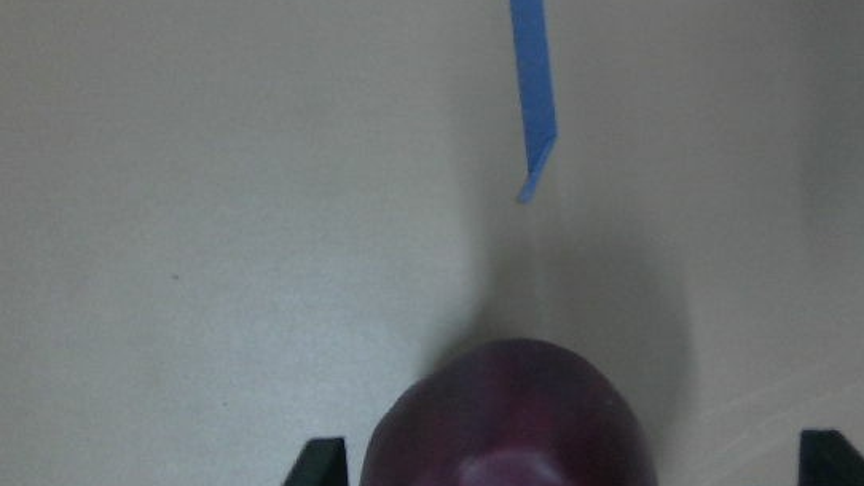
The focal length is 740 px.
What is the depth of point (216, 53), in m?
0.222
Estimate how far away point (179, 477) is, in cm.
22.7
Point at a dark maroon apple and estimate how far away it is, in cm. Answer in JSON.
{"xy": [512, 461], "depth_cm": 16.0}
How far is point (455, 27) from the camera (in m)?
0.221
